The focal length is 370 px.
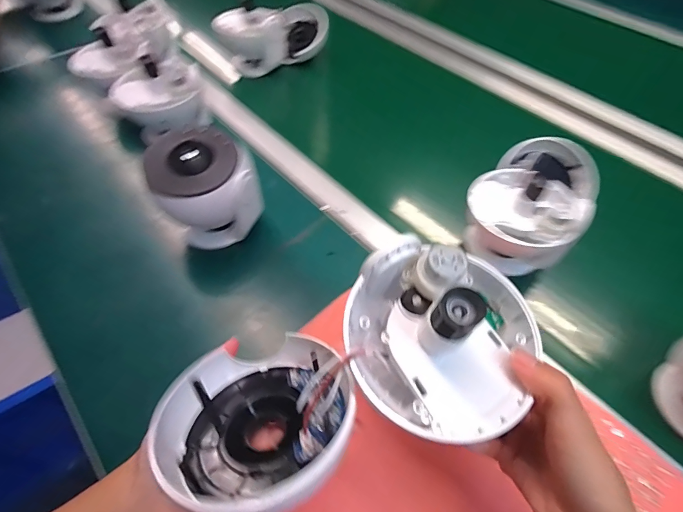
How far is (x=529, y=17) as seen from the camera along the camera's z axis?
1350 millimetres

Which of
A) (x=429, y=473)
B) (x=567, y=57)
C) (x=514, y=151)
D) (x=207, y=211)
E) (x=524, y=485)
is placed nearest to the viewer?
(x=524, y=485)

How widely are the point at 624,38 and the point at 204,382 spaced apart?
157.9cm

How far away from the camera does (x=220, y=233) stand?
1.536 feet

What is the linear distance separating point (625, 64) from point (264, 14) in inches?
48.00

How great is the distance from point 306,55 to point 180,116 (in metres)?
0.295

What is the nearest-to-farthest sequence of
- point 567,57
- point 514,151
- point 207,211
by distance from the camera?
point 207,211
point 514,151
point 567,57

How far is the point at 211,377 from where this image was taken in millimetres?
257

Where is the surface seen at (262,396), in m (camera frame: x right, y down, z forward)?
(-0.055, 0.097, 0.255)

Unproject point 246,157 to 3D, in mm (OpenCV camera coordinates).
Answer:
(-106, -110, 419)

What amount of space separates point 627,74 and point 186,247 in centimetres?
150.0

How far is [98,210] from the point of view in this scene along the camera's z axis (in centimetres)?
50.8

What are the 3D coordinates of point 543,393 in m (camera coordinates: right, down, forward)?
(0.111, 0.076, 0.200)

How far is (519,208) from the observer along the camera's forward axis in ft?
1.418

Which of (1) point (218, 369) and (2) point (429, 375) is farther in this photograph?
(1) point (218, 369)

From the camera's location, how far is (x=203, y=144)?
40.8 cm

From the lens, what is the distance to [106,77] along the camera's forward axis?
574 millimetres

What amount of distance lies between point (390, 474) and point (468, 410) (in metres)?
0.144

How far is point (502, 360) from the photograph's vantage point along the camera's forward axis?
22.2cm

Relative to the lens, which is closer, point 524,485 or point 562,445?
point 562,445

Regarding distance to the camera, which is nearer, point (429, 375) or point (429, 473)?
point (429, 375)

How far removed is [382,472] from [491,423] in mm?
150

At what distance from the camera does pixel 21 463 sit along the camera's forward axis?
1.803ft
